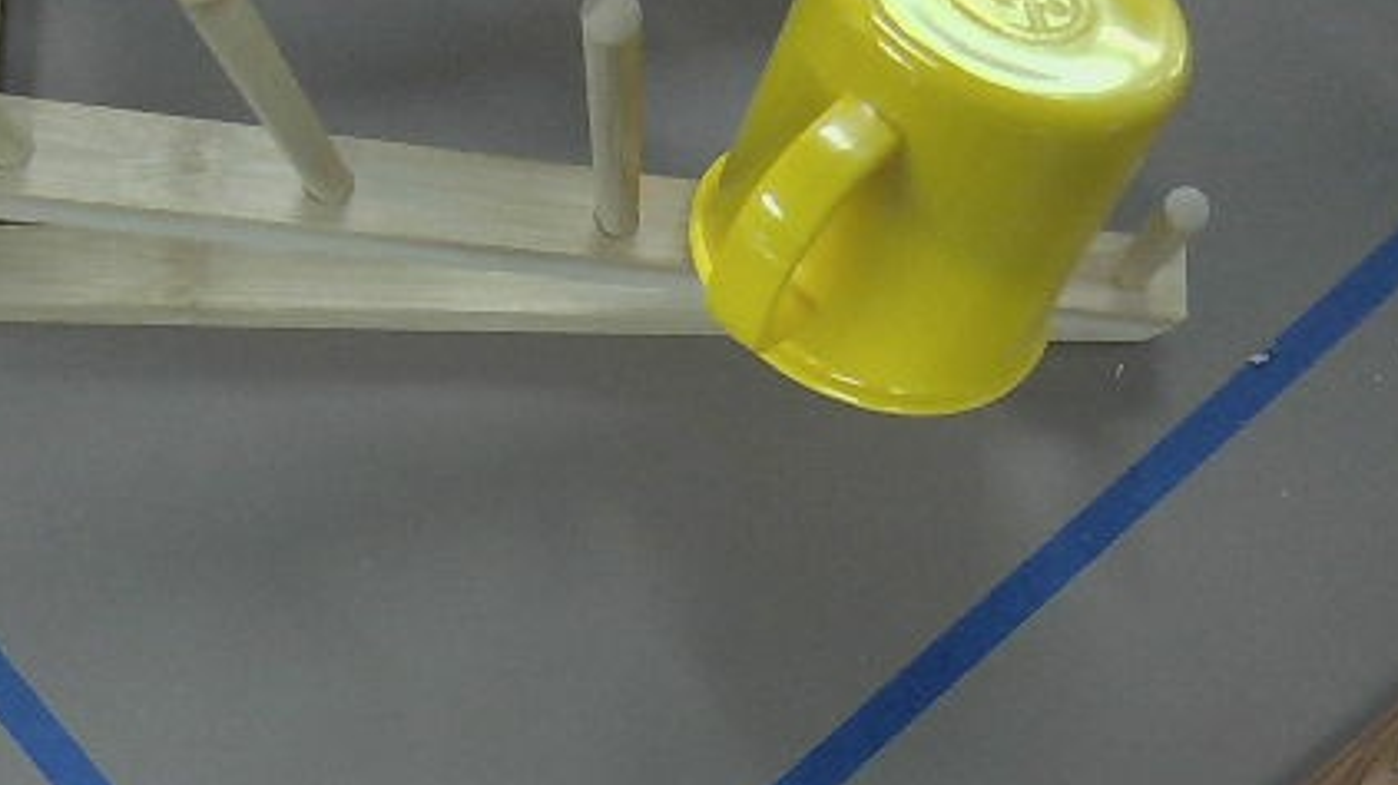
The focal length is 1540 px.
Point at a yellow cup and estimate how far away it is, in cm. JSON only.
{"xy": [975, 71], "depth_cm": 23.9}
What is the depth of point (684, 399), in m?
0.351
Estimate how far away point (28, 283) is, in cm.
34.4
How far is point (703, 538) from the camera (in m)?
0.347
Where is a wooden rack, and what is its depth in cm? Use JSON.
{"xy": [233, 223], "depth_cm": 28.9}
